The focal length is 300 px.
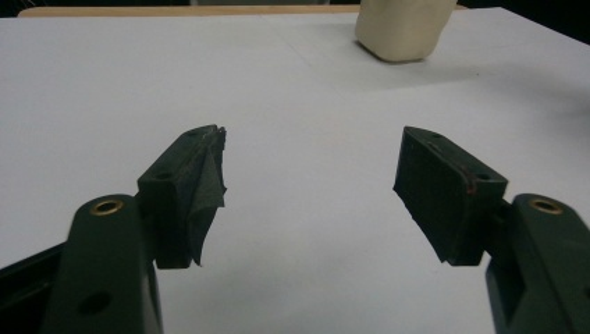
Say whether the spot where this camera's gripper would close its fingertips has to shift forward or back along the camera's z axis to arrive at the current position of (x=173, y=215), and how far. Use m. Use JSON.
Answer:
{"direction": "back", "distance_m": 0.032}

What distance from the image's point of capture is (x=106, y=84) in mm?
247

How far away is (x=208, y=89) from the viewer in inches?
10.26

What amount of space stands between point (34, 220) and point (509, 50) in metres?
0.574

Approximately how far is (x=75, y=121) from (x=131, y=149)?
0.051m

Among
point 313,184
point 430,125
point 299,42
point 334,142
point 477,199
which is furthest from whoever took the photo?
point 299,42

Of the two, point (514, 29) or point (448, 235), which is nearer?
point (448, 235)

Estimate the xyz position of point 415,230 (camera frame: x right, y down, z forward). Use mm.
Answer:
(72, 38, 180)

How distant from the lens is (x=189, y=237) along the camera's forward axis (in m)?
0.081

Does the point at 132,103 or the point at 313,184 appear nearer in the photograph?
the point at 313,184

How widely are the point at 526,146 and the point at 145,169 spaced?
12.05 inches

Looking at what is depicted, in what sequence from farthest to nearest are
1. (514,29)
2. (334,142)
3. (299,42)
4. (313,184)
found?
(514,29)
(299,42)
(334,142)
(313,184)

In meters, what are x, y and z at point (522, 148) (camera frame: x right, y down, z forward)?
(0.198, -0.017, 0.261)

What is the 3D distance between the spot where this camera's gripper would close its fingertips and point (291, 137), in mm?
122

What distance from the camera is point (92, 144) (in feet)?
0.643

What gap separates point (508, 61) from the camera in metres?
0.409

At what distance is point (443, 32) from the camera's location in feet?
1.523

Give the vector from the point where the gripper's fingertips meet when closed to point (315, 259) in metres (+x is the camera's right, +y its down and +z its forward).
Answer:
(0.006, 0.053, 0.050)

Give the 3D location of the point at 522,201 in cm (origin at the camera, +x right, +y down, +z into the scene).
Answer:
(5.6, 0.8, 7.3)

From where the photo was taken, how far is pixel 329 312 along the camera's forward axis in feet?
0.458

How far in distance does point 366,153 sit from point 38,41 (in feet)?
1.051

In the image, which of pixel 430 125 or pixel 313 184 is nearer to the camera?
pixel 313 184

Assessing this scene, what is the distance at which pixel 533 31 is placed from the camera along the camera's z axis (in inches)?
20.88

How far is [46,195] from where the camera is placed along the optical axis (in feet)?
0.537

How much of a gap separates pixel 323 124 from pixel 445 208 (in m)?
0.168

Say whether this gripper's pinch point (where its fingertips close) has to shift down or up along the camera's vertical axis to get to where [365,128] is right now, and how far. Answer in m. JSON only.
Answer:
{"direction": "up", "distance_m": 0.027}

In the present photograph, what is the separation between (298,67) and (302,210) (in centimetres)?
18.6
